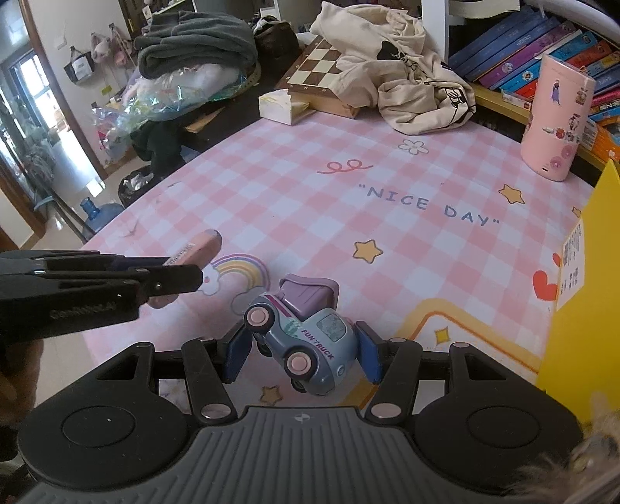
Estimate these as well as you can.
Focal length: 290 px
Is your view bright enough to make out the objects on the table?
Yes, it's well lit.

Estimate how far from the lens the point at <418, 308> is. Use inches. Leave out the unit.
8.3

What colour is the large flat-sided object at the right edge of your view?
It is yellow.

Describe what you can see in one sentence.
My black gripper has a small toy truck between its jaws above a checked tabletop, with another black gripper holding a pinkish object on the left and books, clothing and a chessboard-patterned box further back.

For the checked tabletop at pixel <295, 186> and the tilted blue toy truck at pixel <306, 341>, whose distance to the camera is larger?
checked tabletop

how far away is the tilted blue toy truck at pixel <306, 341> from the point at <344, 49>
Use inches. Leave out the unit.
16.9

